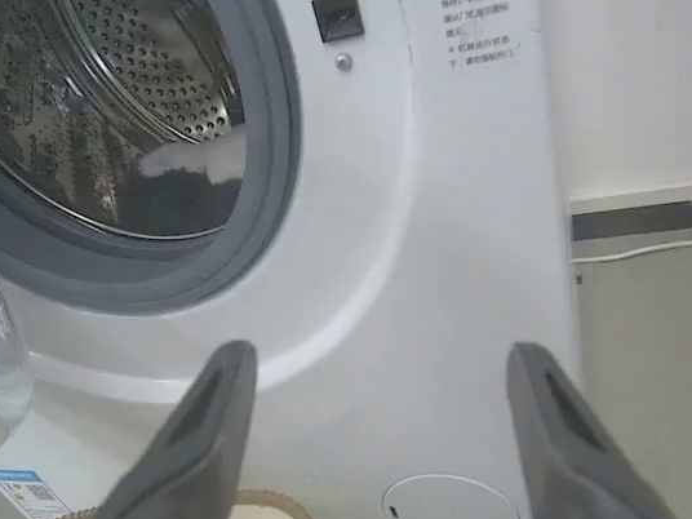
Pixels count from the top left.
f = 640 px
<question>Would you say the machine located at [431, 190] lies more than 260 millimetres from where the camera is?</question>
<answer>Yep.</answer>
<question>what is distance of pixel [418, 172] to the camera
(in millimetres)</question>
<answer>340 millimetres.</answer>
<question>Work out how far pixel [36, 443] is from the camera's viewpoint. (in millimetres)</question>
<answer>589 millimetres.</answer>
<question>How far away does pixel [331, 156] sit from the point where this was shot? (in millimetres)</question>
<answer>370 millimetres.</answer>
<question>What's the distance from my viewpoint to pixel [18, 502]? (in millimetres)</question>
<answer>667 millimetres.</answer>
